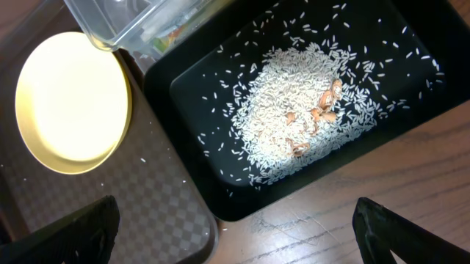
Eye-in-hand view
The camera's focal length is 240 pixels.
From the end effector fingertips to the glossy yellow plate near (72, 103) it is 33.1 centimeters.
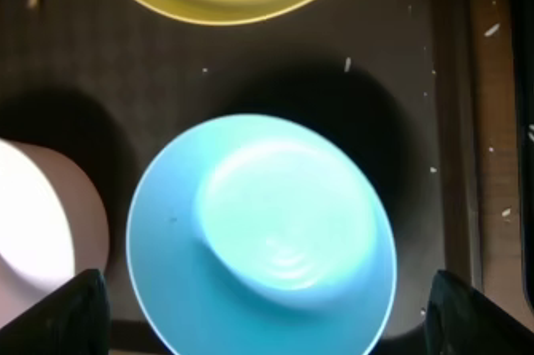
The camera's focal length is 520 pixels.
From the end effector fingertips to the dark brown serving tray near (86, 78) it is 23.2 centimeters.
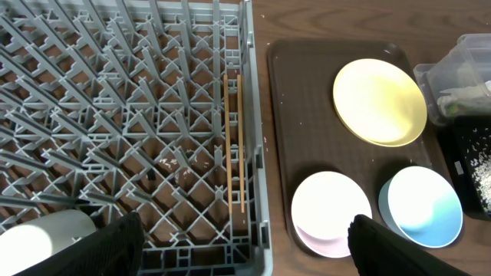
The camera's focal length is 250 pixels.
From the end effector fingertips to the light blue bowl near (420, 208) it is 44.3 centimeters.
